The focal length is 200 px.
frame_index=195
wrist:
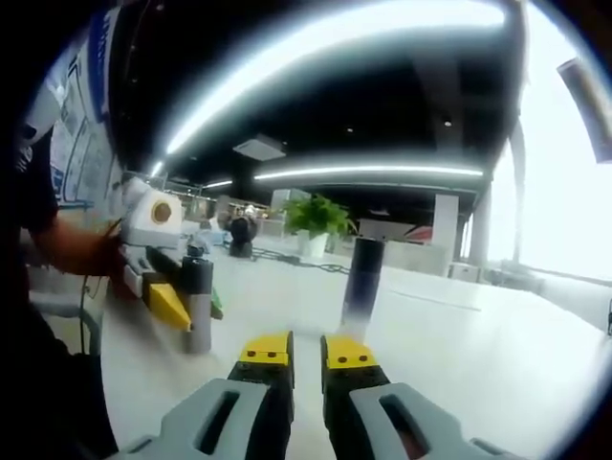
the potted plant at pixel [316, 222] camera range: 3 ft
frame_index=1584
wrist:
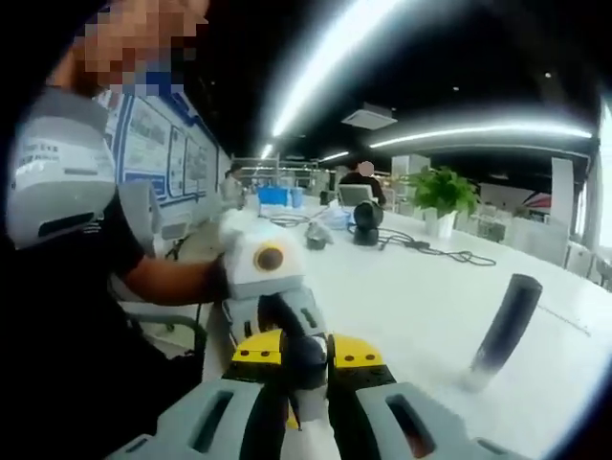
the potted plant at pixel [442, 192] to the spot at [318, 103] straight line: 11 ft
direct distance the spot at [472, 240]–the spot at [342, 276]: 3 ft
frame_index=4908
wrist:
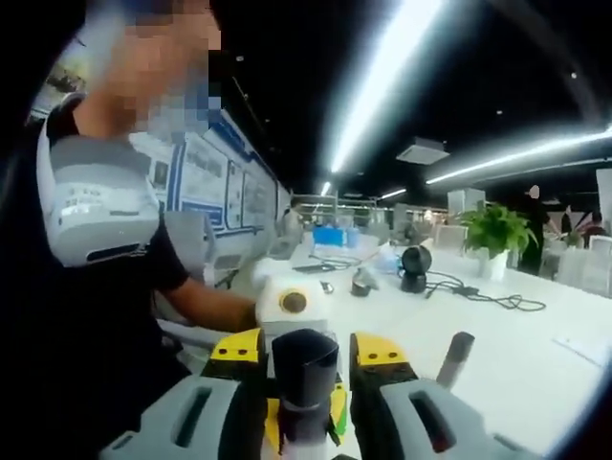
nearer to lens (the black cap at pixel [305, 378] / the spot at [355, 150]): The black cap at pixel [305, 378]
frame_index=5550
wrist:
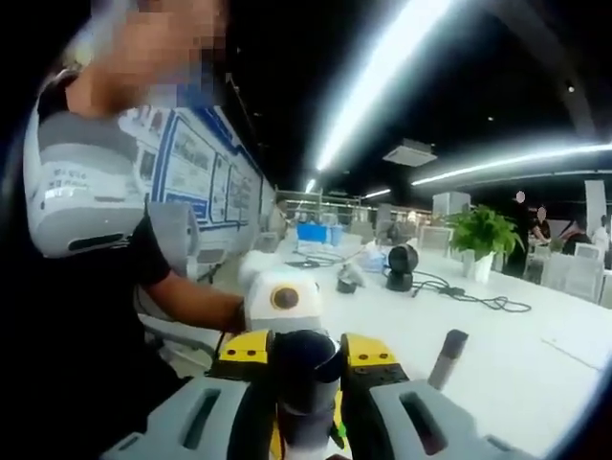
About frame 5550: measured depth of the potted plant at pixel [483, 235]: 2 ft
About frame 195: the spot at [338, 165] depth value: 13 ft
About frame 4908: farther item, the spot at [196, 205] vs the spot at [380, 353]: The spot at [196, 205]
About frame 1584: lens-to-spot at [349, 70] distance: 7 ft
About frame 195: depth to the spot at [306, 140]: 11 ft
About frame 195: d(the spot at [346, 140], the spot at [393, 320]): 11 ft
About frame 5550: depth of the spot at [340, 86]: 7 ft
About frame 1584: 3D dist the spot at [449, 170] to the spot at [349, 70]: 8 ft
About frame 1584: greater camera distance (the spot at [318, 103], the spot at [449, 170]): The spot at [318, 103]
